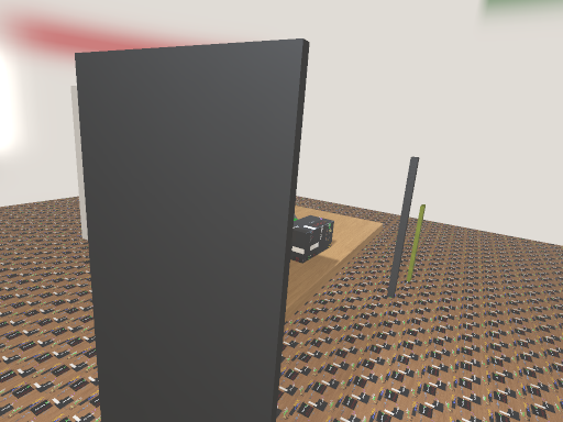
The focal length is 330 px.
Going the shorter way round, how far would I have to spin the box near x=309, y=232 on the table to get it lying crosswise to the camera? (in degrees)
56°
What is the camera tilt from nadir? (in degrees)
76°
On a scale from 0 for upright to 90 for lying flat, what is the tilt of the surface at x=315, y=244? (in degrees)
0°
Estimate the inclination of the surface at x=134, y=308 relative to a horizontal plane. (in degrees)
90°
